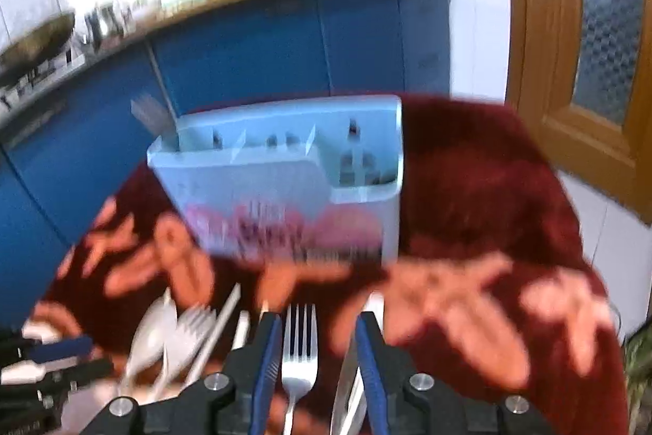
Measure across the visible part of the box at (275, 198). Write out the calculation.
Physical size ≈ 12.6 cm
Edge pixels: (274, 102), (276, 256)
Apparent size = √((276 - 274)² + (256 - 102)²) = 154 px
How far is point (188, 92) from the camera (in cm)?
65.0
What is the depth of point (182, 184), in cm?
23.5
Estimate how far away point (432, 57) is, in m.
1.163
